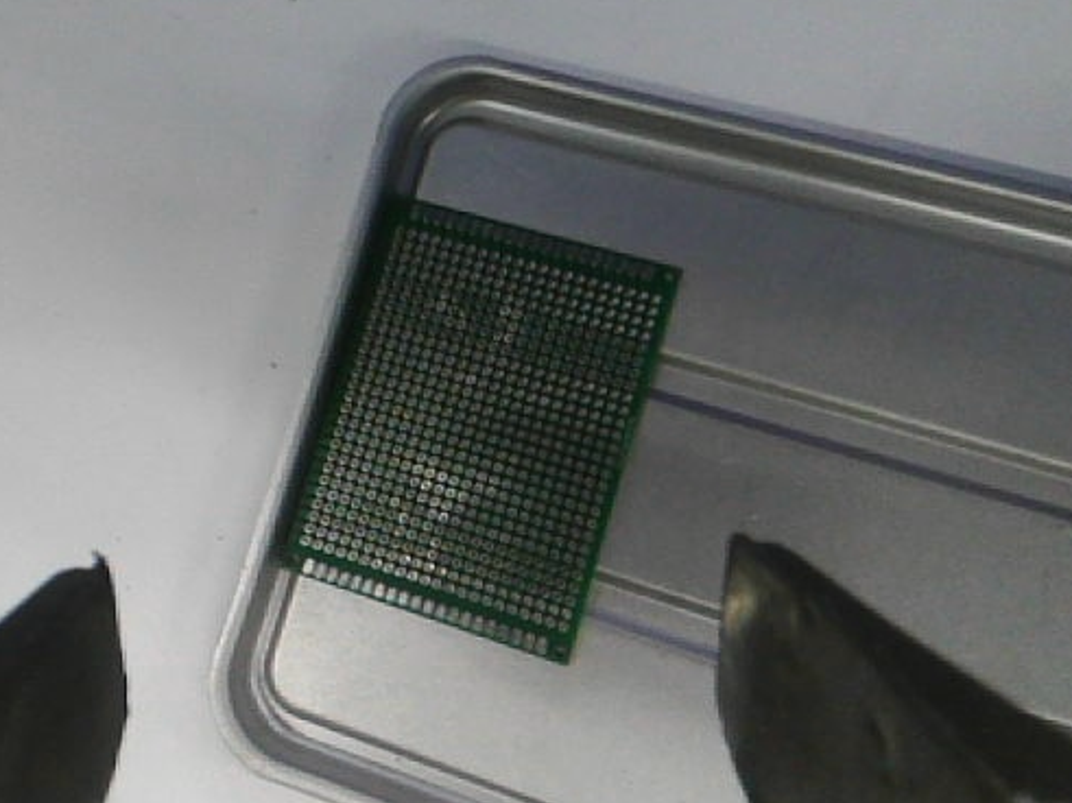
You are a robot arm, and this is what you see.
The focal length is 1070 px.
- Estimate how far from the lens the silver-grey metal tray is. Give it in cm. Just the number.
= 21.4
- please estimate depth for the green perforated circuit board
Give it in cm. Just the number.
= 21.7
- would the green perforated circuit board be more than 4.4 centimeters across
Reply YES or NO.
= YES.
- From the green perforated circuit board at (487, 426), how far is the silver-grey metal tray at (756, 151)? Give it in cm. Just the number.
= 7.6
